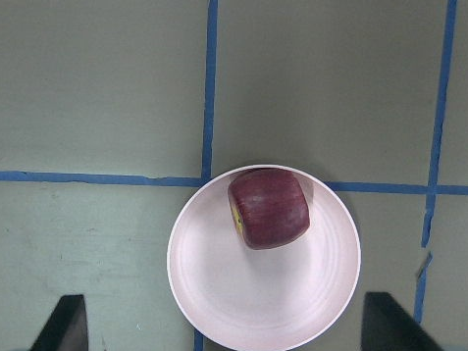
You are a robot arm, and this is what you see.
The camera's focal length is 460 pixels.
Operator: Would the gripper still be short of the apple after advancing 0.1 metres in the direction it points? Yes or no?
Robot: yes
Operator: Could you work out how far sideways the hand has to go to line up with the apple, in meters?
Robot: It's 0.051 metres right.
